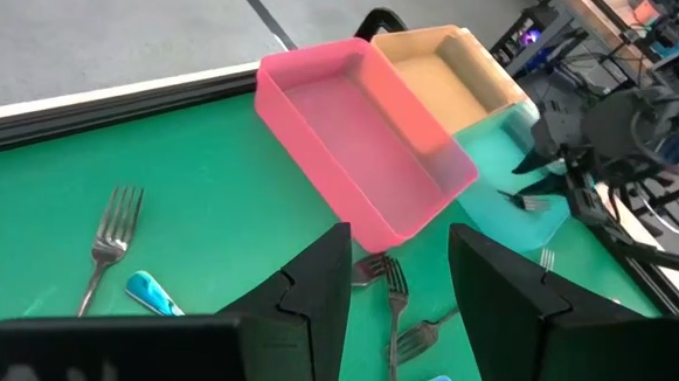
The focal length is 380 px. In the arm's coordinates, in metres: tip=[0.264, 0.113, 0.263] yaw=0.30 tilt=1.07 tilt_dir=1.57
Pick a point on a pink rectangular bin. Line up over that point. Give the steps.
Pink rectangular bin: pixel (387, 166)
Going straight down, the gripper lands at: (218, 377)
Gap right in the image ≈ 0.160 m
Gap up in the image ≈ 0.268 m
Image right, in the arm's axes = (cos(yaw), sin(yaw)) = (cos(0.30), sin(0.30)) = (0.955, 0.296)
Image up, in the arm's axes = (-sin(yaw), cos(yaw)) = (-0.296, 0.955)
Move = gap right × image right + gap up × image up = 0.160 × (0.955, 0.296) + 0.268 × (-0.296, 0.955) = (0.073, 0.303) m
Target = tip + move = (0.264, 0.113) + (0.073, 0.303) = (0.337, 0.416) m
Distance to move = √(0.073² + 0.303²) = 0.312 m
Lined up before moving (within 0.02 m)? 0.312 ≥ 0.02, so no
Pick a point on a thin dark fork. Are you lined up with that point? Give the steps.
Thin dark fork: pixel (117, 227)
Going straight down, the gripper lands at: (218, 377)
Gap right in the image ≈ -0.108 m
Gap up in the image ≈ 0.104 m
Image right, in the arm's axes = (cos(yaw), sin(yaw)) = (cos(0.30), sin(0.30)) = (0.955, 0.296)
Image up, in the arm's axes = (-sin(yaw), cos(yaw)) = (-0.296, 0.955)
Move = gap right × image right + gap up × image up = -0.108 × (0.955, 0.296) + 0.104 × (-0.296, 0.955) = (-0.134, 0.067) m
Target = tip + move = (0.264, 0.113) + (-0.134, 0.067) = (0.130, 0.180) m
Distance to move = √((-0.134)² + 0.067²) = 0.150 m
Lined up (within 0.02 m)? 0.150 ≥ 0.02, so no
